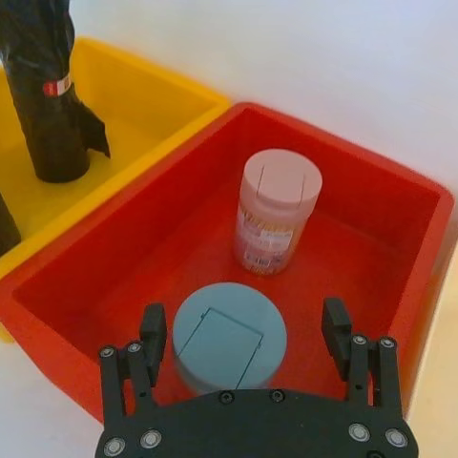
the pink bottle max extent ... 3.5 inches
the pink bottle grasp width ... 1.8 inches
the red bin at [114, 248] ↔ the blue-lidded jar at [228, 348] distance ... 4.5 inches
